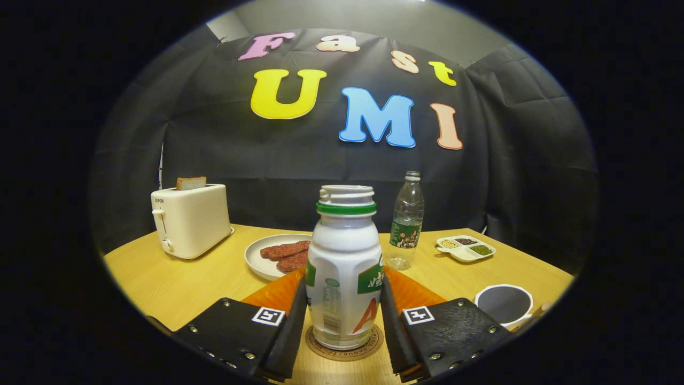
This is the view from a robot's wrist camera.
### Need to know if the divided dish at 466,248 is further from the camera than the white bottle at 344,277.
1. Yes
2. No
1.

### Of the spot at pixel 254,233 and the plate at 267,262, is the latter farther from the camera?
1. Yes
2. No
2.

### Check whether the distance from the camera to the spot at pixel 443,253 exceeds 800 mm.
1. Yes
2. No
2.

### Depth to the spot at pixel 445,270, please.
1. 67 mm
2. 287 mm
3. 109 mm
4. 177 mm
2.

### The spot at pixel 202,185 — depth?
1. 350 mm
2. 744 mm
1.

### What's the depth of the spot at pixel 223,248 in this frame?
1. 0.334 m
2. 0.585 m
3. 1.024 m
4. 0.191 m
1.

